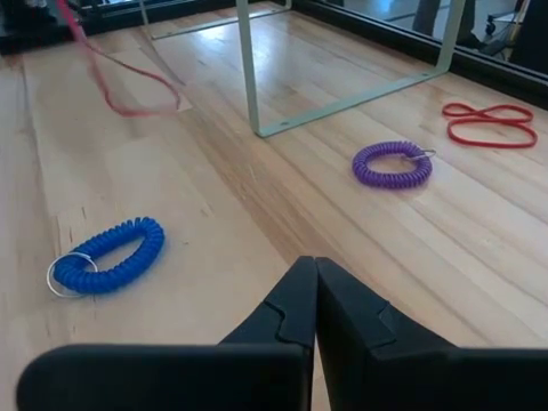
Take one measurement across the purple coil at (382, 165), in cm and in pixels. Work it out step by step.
Physical size ≈ 5.2 cm
Endpoints: (353, 165), (430, 165)
Size in the image = 430 - 353 = 77 px
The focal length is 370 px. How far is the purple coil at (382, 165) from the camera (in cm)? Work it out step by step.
Depth = focal length * physical size / size in the image = 370 * 5.2 / 77 = 25.0 cm
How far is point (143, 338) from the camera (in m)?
0.173
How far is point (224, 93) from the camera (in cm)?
36.9
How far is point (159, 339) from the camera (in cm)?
17.2
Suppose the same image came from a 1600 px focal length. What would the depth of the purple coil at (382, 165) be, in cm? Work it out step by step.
Depth = focal length * physical size / size in the image = 1600 * 5.2 / 77 = 108.1 cm
